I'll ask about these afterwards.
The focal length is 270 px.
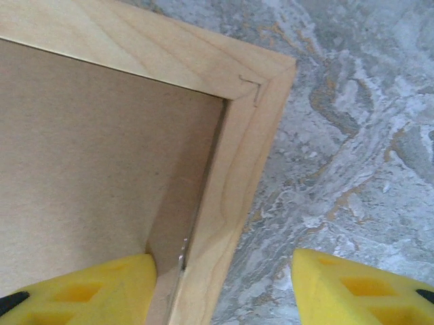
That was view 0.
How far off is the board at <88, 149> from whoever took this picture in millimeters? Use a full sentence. The board at <88, 149> lies at roughly 82 millimetres from the camera.
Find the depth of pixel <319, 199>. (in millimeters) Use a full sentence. The distance between the camera and pixel <319, 199> comes out to 106 millimetres.
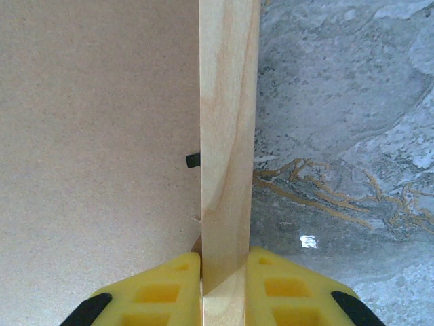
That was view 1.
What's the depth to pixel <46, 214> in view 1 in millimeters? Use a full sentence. The depth of pixel <46, 214> in view 1 is 110 millimetres.
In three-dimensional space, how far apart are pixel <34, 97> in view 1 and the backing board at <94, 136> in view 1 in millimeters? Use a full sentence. A string stretched from pixel <34, 97> in view 1 to the backing board at <94, 136> in view 1 would measure 26 millimetres.
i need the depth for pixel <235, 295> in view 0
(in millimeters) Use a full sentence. Pixel <235, 295> in view 0 is at a depth of 118 millimetres.
